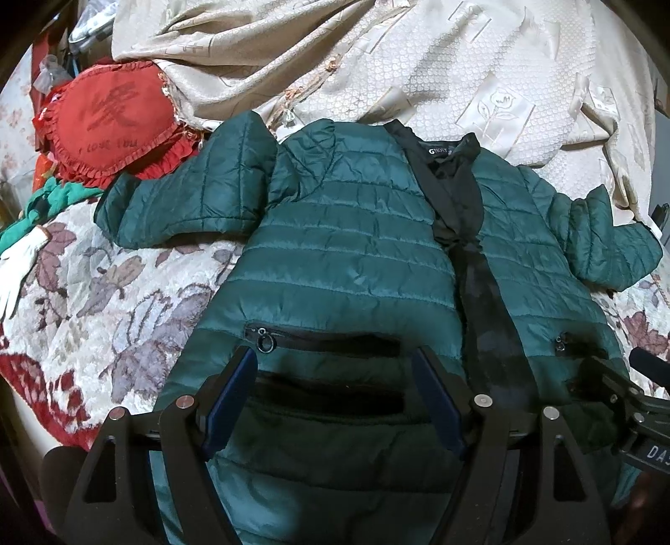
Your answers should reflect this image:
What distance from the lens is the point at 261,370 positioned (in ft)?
0.52

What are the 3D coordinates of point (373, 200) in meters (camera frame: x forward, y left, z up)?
(0.315, -0.049, 0.103)

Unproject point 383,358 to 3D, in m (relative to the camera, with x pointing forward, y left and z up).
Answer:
(0.165, -0.032, -0.051)

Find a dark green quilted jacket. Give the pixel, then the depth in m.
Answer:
[356,252], 0.242 m

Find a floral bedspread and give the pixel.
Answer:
(104, 302)

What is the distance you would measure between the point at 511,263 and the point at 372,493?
0.27 meters

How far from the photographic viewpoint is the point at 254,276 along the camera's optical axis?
0.709 feet

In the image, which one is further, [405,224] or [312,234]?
[405,224]

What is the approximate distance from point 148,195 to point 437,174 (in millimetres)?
453

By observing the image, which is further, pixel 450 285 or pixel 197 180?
pixel 197 180

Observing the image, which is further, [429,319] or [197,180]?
[197,180]

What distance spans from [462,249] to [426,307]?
0.11 m

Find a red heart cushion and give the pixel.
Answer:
(108, 126)

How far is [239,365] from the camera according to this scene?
0.09 meters

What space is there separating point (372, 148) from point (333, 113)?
10.8cm

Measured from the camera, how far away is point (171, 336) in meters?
0.18

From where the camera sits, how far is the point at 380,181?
0.33 m

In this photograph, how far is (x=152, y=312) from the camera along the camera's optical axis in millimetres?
213

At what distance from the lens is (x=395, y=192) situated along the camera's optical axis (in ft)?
1.06

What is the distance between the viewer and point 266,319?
0.19m

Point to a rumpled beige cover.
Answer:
[482, 76]
